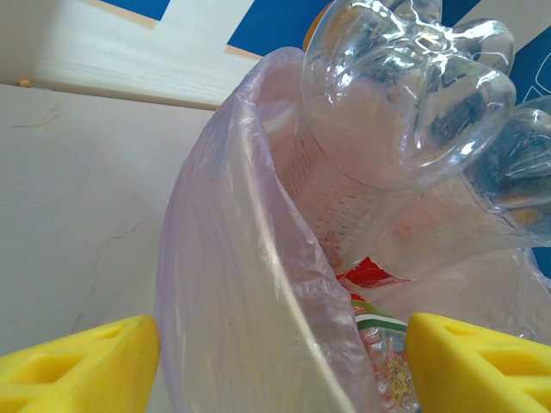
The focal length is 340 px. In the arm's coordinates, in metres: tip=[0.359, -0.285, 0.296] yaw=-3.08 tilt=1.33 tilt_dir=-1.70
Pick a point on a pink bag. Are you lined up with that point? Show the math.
Pink bag: pixel (225, 259)
Spot straight below the gripper: (281, 331)
Offset right in the image ≈ -0.021 m
Offset up in the image ≈ 0.014 m
Image right, in the arm's axes = (cos(yaw), sin(yaw)) = (cos(-3.08), sin(-3.08)) = (-0.998, -0.062)
Image up, in the arm's axes = (-sin(yaw), cos(yaw)) = (0.062, -0.998)
Move = offset right × image right + offset up × image up = -0.021 × (-0.998, -0.062) + 0.014 × (0.062, -0.998) = (0.022, -0.013) m
Goal = tip + move = (0.359, -0.285) + (0.022, -0.013) = (0.381, -0.298) m
Length of the move = √(0.022² + (-0.013)²) = 0.026 m
Lined up (within 0.02 m)? 0.026 ≥ 0.02, so no
